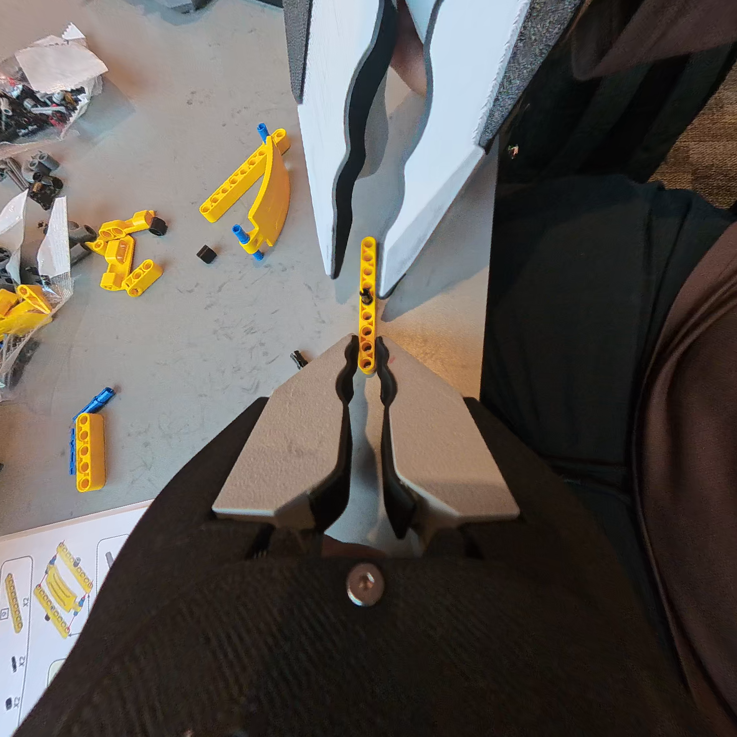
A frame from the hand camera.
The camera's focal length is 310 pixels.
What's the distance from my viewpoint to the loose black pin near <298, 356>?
Approx. 15.5 centimeters.
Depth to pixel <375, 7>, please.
Approx. 9.6 centimeters.
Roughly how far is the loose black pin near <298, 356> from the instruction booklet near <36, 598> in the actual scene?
Approx. 17.0 centimeters.
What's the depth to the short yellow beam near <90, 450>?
Approx. 15.6 centimeters.
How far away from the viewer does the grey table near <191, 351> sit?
Approx. 17.0 centimeters.
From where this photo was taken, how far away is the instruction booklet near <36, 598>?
Approx. 14.8 centimeters.
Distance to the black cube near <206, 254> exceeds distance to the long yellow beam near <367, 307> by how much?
Approx. 2.6 centimeters.
